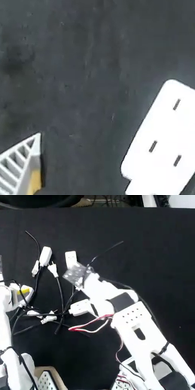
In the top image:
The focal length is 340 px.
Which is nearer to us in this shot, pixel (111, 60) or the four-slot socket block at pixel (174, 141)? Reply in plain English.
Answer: Looking at pixel (111, 60) and the four-slot socket block at pixel (174, 141), the camera sits closer to the four-slot socket block at pixel (174, 141).
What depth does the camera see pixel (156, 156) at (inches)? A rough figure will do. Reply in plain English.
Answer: The camera sees pixel (156, 156) at a depth of 6 inches.
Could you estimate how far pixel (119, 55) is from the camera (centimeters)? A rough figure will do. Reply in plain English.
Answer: The range from the camera to pixel (119, 55) is 18 centimeters.
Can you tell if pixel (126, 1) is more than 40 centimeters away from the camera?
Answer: no
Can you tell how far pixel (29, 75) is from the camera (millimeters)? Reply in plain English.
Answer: In this image, the depth of pixel (29, 75) is roughly 185 millimeters.
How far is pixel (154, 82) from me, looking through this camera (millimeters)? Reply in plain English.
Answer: The depth of pixel (154, 82) is 181 millimeters.
